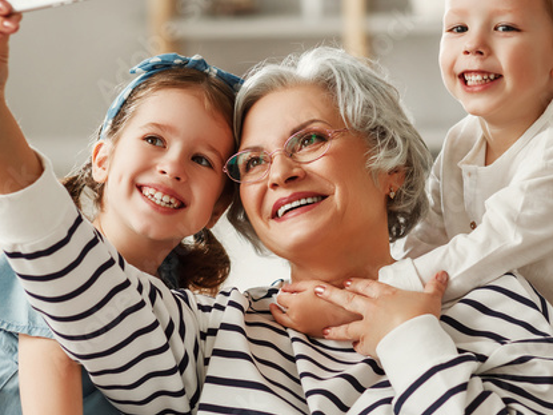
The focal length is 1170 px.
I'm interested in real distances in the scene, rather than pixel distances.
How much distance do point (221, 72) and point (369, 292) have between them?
14.3 inches

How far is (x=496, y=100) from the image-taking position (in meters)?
1.64

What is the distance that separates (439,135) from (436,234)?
159 inches

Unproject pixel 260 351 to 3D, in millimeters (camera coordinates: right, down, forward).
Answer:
(-18, 160, 1303)

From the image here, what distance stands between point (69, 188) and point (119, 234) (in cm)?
20

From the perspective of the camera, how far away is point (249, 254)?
4.17 meters

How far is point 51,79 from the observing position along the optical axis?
5839mm

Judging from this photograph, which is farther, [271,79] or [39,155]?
[271,79]

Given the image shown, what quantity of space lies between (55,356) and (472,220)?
0.73m

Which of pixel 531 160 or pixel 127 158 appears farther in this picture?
pixel 531 160

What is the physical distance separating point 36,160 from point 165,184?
0.76 feet

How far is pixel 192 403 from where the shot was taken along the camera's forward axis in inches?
51.0

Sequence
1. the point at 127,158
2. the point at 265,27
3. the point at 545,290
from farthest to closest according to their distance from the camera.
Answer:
the point at 265,27 → the point at 545,290 → the point at 127,158

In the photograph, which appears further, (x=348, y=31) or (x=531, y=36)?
(x=348, y=31)

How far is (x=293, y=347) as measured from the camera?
51.9 inches

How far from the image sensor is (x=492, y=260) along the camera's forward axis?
4.63ft

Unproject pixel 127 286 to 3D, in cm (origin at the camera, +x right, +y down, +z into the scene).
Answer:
(-15, 8, 117)

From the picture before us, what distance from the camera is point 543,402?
1.23 m

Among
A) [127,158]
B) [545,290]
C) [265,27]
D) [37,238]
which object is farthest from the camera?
[265,27]

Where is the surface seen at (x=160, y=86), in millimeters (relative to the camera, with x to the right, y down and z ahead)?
(-136, -143, 1377)

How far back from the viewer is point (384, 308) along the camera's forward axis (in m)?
1.25

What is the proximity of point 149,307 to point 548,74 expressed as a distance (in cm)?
75

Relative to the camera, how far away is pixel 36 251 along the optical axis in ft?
3.62
